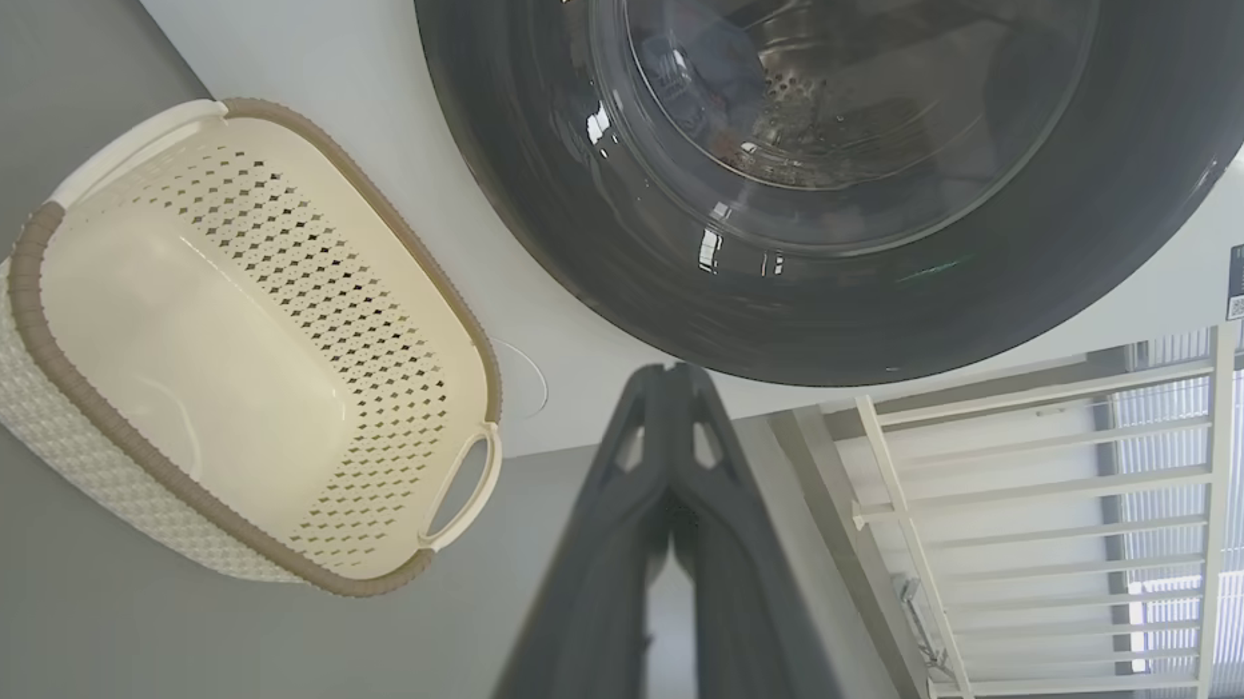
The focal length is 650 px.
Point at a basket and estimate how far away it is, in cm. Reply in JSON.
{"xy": [227, 350], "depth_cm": 46.0}
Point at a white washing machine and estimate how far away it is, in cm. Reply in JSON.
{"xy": [790, 76], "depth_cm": 42.8}
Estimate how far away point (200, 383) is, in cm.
43.7
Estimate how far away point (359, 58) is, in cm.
43.5
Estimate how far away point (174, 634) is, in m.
0.382
